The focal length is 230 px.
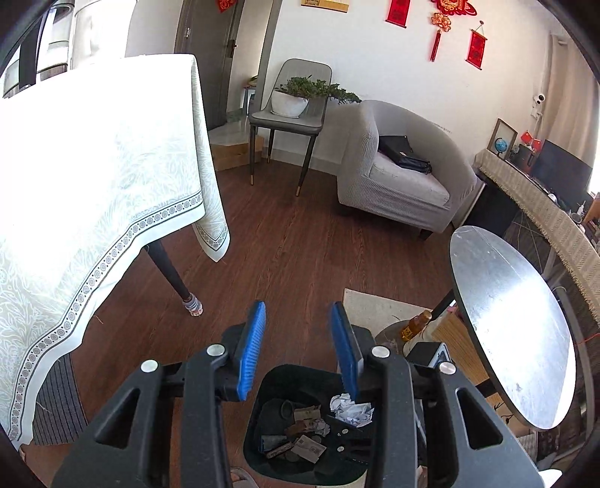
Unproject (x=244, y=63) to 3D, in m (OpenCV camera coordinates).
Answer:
(-0.604, -2.104, 1.936)

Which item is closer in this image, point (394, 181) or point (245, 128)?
point (394, 181)

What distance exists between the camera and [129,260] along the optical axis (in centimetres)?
27.6

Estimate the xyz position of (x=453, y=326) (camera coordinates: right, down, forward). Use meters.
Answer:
(0.297, 0.149, 0.349)

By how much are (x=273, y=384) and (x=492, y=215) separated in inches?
72.32

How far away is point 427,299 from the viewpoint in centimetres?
94.2

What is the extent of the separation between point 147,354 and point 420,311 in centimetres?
105.5

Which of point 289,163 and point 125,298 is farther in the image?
point 289,163

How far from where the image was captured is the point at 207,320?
694mm

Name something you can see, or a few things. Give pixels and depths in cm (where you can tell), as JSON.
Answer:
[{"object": "dark leg", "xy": [173, 270], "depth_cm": 53.3}, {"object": "armchair", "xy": [398, 176], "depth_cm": 101.3}, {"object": "round metal side table", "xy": [514, 330]}, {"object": "white cloth", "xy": [94, 169]}, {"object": "crumpled white paper", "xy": [351, 409], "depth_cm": 22.5}]

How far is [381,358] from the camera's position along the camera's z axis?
0.075m

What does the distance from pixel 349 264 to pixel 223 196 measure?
2.543 ft

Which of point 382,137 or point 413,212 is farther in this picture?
point 382,137

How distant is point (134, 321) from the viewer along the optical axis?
2.012 feet

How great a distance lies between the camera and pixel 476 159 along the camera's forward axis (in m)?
1.309

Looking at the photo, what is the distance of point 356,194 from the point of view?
111.9 centimetres

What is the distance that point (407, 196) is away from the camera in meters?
1.052

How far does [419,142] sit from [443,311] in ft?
3.866
